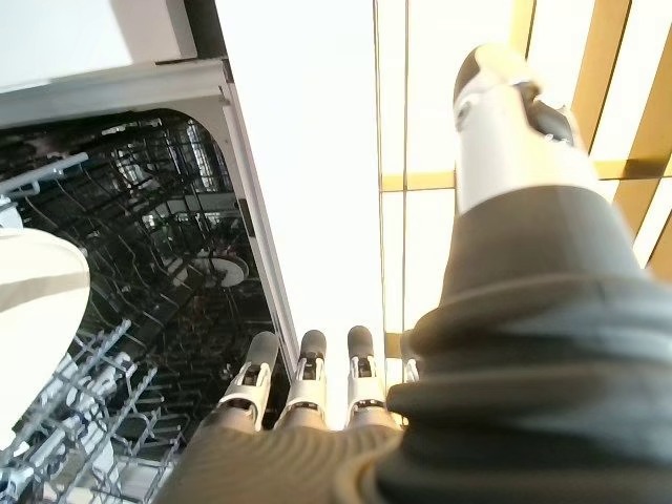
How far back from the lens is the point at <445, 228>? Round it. 0.71 m
